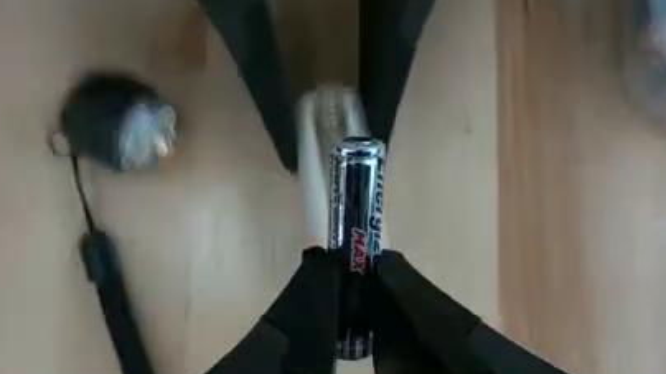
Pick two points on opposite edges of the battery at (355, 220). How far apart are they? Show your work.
True span ≈ 4.2 cm
Edge pixels: (350, 360), (358, 139)
Span in the image = √((358 − 350)² + (360 − 139)²) = 221 px
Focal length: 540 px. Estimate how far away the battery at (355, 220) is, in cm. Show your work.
Depth = focal length × true span / span in the image = 540 × 4.2 / 221 = 10.3 cm
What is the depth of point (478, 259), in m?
0.164
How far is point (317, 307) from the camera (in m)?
0.080
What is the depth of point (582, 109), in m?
0.172
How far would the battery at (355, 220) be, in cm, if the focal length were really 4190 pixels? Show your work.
Depth = focal length × true span / span in the image = 4190 × 4.2 / 221 = 79.6 cm
